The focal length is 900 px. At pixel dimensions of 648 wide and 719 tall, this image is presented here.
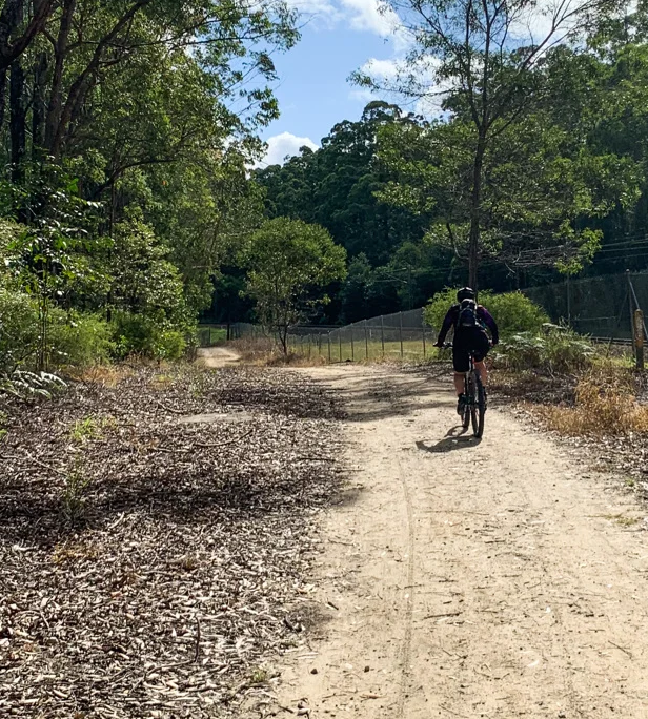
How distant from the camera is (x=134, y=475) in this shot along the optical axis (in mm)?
8861

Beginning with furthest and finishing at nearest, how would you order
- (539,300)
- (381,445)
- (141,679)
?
(539,300), (381,445), (141,679)

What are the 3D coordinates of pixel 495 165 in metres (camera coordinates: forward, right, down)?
(24.65, 4.81, -5.43)

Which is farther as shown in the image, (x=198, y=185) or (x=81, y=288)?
(x=198, y=185)

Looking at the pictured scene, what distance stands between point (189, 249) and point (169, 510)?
39113 millimetres

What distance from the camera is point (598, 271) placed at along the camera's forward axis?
172 ft

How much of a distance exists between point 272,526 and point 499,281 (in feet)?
161

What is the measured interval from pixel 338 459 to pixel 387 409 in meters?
5.44

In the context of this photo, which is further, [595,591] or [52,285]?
[52,285]

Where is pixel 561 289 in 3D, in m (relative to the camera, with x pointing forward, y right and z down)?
(26.74, 7.20, -2.12)

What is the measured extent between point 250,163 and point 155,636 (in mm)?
27337

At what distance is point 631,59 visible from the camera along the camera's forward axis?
2408cm

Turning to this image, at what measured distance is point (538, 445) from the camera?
10.7 metres

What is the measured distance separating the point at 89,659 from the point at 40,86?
26356 millimetres

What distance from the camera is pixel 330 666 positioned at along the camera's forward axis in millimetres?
4706

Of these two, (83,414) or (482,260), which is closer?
(83,414)

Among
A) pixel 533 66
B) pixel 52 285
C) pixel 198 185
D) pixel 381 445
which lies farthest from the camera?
pixel 198 185

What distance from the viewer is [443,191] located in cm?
2537

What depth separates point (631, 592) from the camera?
5.46 metres

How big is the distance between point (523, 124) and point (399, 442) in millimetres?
15187

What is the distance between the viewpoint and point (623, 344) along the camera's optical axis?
21.6m

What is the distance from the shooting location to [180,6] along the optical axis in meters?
22.2

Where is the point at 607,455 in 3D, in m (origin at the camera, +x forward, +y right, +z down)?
(9.69, 3.10, 1.05)
